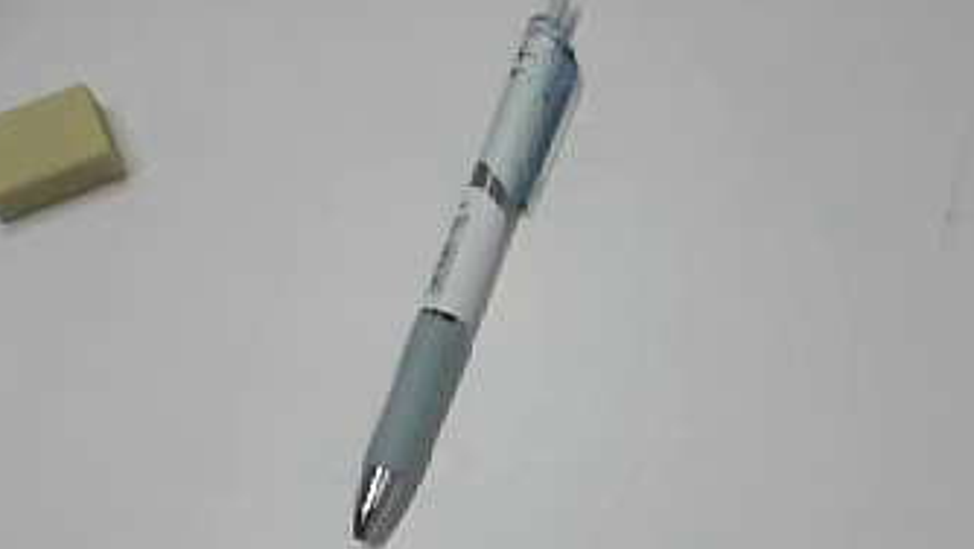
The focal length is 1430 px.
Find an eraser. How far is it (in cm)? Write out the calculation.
Position in the image: (39, 153)
Edge pixels: (23, 106), (59, 199)
Size in the image = √((59 - 23)² + (199 - 106)²) = 100 px
Physical size ≈ 2.3 cm
Distance from the camera = focal length × physical size / size in the image = 1430 × 2.3 / 100 = 32.9 cm
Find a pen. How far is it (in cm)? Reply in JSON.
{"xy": [543, 80], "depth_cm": 34.5}
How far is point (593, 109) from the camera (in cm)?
34.8
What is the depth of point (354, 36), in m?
0.35
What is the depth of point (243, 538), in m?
0.32
